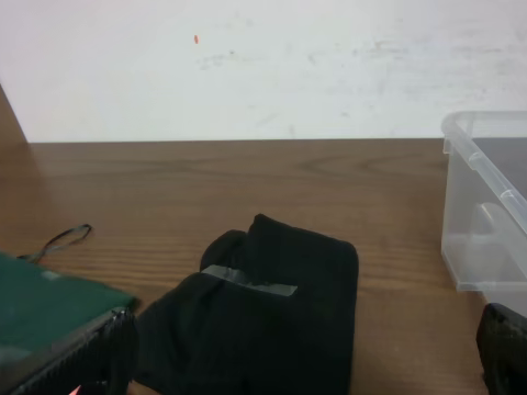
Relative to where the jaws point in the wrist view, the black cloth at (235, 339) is 10.8cm down.
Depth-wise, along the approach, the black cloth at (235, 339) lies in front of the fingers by 9.2cm.
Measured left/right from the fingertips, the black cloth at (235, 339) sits 4.1cm left.
